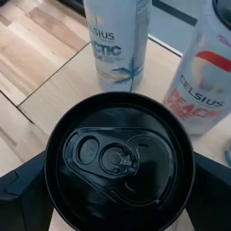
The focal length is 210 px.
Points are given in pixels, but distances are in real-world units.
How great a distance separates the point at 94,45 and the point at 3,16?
307 millimetres

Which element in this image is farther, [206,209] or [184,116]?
[184,116]

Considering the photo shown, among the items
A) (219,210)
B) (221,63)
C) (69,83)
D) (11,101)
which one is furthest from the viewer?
(11,101)

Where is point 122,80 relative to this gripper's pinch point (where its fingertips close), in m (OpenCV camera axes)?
(0.006, -0.059, 0.128)

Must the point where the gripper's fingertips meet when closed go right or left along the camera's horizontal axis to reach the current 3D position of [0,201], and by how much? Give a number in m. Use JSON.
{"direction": "left", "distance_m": 0.030}

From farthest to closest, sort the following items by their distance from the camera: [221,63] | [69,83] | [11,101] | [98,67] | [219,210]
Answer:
[11,101] → [69,83] → [98,67] → [221,63] → [219,210]

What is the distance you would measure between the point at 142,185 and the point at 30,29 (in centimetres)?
39.8

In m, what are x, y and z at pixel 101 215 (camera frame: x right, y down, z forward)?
(-0.005, 0.035, 0.072)

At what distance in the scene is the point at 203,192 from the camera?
0.080 metres

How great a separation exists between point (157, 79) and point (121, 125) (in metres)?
0.211

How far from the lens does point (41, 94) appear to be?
0.272 m

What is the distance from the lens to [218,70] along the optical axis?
4.94 inches

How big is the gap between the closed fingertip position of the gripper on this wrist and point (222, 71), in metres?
0.075

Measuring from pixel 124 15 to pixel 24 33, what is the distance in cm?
29.3

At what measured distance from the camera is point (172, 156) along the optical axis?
7.8 centimetres

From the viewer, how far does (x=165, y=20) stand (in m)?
1.503

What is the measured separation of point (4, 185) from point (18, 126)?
0.871 ft

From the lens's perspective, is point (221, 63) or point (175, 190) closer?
point (175, 190)

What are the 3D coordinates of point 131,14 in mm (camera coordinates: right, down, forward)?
(12, -77, 161)

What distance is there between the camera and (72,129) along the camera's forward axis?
0.083 metres

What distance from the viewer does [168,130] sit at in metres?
0.081

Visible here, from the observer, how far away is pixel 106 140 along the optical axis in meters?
0.079

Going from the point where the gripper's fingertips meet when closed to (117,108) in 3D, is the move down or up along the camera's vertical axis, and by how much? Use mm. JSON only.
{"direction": "up", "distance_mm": 22}

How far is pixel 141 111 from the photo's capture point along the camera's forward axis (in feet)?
0.275

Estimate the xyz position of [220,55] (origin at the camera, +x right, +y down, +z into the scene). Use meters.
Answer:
(0.056, -0.032, 0.117)

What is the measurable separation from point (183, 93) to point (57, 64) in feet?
0.803
